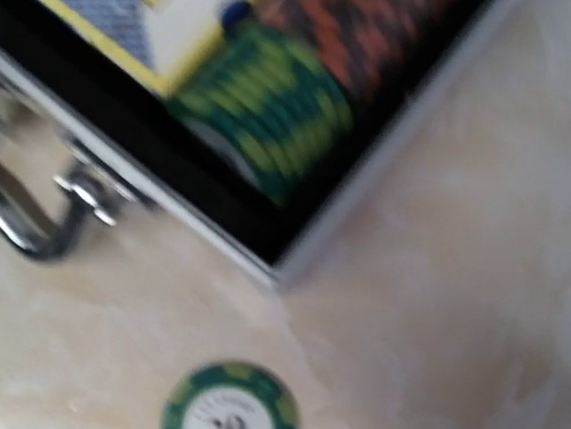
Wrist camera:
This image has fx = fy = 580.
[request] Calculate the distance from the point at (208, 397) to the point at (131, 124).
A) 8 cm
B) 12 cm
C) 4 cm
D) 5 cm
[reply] A
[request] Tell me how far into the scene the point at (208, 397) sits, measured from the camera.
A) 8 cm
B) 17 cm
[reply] B
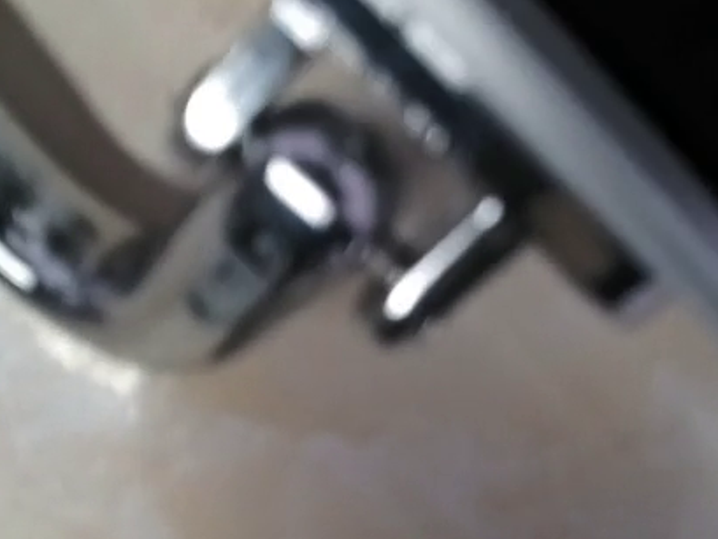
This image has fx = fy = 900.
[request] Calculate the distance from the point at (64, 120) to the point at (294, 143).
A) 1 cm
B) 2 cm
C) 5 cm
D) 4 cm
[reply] D
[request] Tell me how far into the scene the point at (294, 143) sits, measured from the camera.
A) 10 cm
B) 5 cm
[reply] B
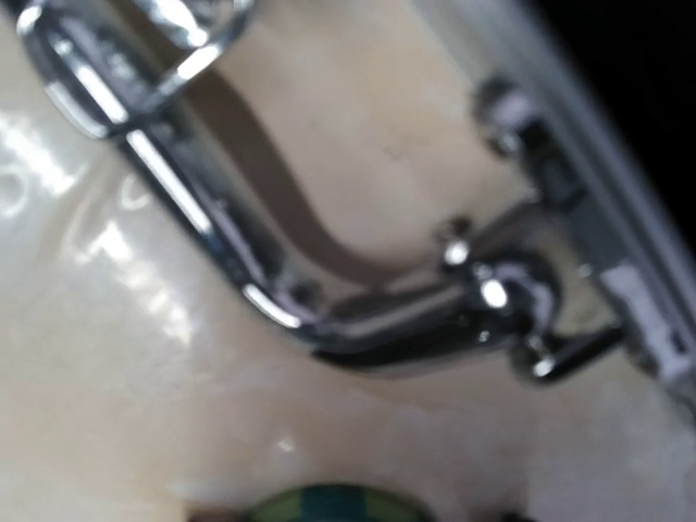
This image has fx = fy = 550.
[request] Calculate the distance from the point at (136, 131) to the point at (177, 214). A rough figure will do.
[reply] 1 cm
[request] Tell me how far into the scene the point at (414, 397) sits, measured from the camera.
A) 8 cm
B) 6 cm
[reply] A
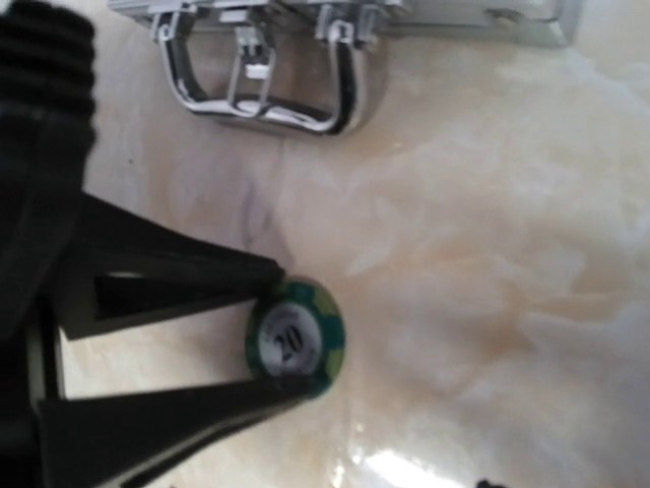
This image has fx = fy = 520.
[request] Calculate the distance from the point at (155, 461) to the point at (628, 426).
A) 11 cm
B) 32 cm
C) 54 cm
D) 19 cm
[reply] A
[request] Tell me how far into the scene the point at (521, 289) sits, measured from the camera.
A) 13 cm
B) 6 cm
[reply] A
